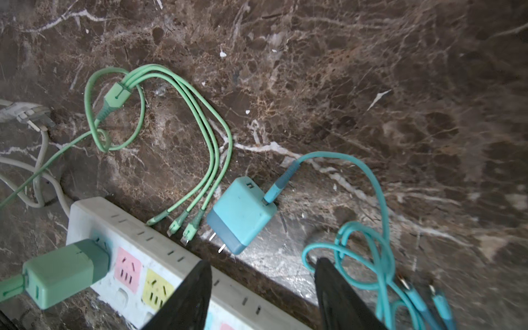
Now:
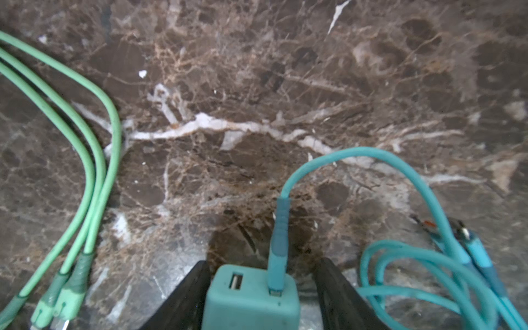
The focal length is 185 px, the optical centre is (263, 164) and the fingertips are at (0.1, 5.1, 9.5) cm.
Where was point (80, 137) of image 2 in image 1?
[209, 138]
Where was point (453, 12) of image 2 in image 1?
[475, 113]
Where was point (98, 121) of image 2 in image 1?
[219, 132]
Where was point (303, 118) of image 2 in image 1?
[336, 161]
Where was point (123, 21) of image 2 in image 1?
[244, 81]
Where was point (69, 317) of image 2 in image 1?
[189, 239]
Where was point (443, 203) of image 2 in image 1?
[429, 249]
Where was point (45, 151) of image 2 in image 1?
[191, 141]
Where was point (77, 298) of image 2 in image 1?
[194, 230]
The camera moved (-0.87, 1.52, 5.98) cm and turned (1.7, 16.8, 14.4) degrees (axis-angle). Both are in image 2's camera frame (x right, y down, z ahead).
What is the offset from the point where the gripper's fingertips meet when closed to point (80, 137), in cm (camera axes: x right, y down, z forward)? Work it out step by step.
In image 1: (209, 138)
Lens distortion: small
Without the rotation = (209, 138) rotated by (-1.7, -16.8, -14.4) degrees = (138, 164)
Parallax in x = 138 - 80 = 58 px
Pixels from centre = 138 - 263 = -125 px
Depth = (focal length * move right - pixels from centre * move ahead) / parallax = (185 * (-0.87) - (-125) * 5.98) / 58 = (-160.95 - (-747.5)) / 58 = 586.55 / 58 = 10.1 cm
Right of the camera = (x - centre x) * depth / focal length = (80 - 263) * 10.1 / 185 = -10.0 cm
Down from the camera = (y - centre y) * depth / focal length = (137 - 164) * 10.1 / 185 = -1.5 cm
From the fingertips = (right, down, depth) - fingertips = (-10.0, -1.5, 10.1) - (0.1, 5.1, 9.5) = (-10.1, -6.6, 0.6) cm
Between the fingers? no
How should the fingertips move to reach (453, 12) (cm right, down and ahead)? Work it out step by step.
In image 1: (475, 113)
Lens distortion: small
Without the rotation = (475, 113) rotated by (-1.7, -16.8, -14.4) degrees = (365, 95)
Parallax in x = 365 - 453 = -88 px
Pixels from centre = 365 - 263 = 102 px
Depth = (focal length * move right - pixels from centre * move ahead) / parallax = (185 * (-0.87) - 102 * 5.98) / (-88) = (-160.95 - 609.96) / (-88) = -770.91 / (-88) = 8.8 cm
Right of the camera ~ 9.1 cm
Down from the camera ~ -6.7 cm
From the fingertips = (right, down, depth) - fingertips = (9.1, -6.7, 8.8) - (0.1, 5.1, 9.5) = (9.0, -11.8, -0.7) cm
Between the fingers? no
